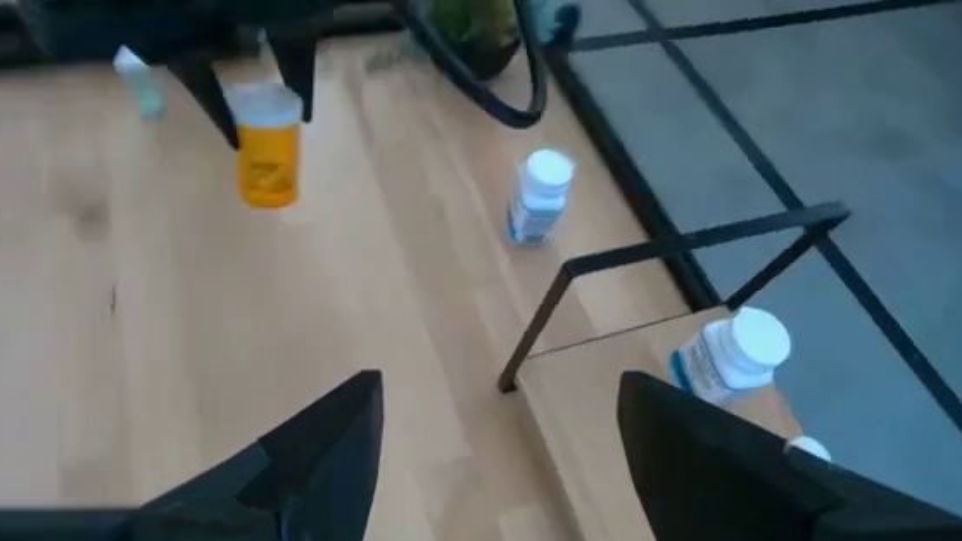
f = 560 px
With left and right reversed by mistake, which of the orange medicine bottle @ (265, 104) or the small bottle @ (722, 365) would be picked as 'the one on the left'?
the small bottle
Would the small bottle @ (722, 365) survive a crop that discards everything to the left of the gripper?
yes
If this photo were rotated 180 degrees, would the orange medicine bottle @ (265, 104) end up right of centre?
yes
